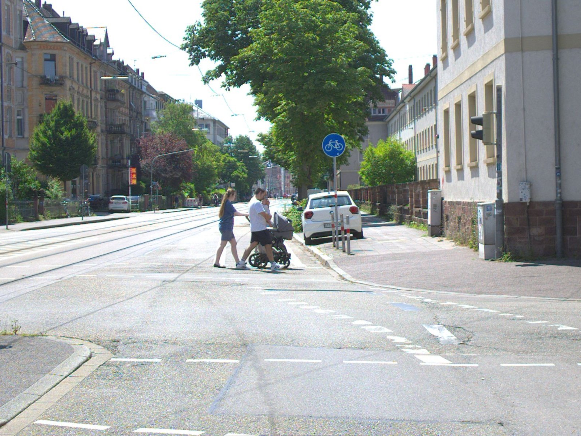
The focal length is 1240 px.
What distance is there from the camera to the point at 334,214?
35525 mm

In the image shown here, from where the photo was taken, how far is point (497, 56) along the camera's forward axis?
25.4 m

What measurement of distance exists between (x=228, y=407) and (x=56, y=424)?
1.27 metres

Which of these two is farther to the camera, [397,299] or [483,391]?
[397,299]

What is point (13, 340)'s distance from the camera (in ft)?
39.6

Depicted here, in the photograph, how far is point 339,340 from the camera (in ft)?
42.3

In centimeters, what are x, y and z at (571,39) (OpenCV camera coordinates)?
(516, -325, 2277)

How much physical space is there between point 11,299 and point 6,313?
2133 mm

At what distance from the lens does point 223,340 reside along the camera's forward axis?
12.6 m

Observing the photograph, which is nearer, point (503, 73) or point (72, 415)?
point (72, 415)

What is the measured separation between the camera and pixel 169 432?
805cm

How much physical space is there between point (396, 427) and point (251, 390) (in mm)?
1616

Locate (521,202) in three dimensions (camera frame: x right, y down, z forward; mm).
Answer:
(4298, -282, 23135)

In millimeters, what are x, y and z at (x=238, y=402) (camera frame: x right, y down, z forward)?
(-385, 1354, 9202)

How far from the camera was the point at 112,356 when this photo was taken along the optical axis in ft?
38.0

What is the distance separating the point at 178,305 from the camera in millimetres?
16765

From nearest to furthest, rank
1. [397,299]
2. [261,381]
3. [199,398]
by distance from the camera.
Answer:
1. [199,398]
2. [261,381]
3. [397,299]

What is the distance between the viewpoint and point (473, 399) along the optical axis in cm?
942

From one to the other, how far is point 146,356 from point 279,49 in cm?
4242

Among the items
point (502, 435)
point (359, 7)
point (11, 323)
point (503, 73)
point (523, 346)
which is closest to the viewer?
point (502, 435)

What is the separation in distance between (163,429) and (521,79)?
16.3 m

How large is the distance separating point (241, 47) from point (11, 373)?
168 ft

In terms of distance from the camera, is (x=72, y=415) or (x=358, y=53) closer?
(x=72, y=415)
